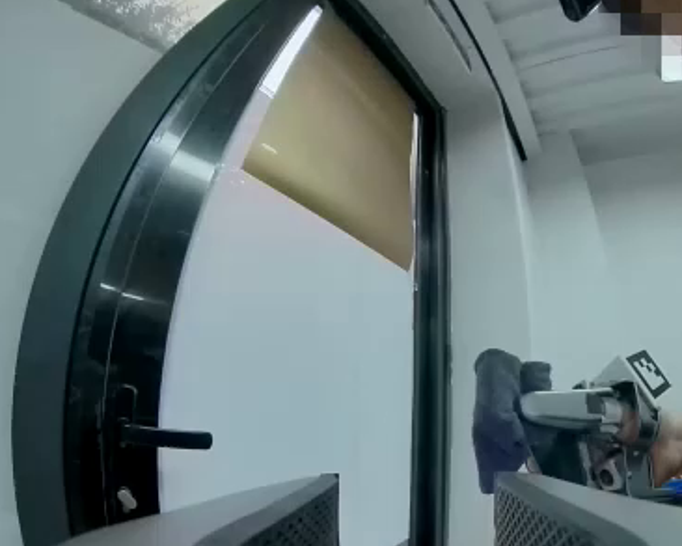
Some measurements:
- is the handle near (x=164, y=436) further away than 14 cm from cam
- yes
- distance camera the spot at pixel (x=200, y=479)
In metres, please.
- around 0.356 m
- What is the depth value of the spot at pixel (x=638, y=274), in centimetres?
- around 98.9 cm
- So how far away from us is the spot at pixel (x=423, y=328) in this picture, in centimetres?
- around 89.7 cm
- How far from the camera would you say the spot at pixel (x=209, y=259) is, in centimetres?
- around 48.0 cm
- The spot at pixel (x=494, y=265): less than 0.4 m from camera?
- no
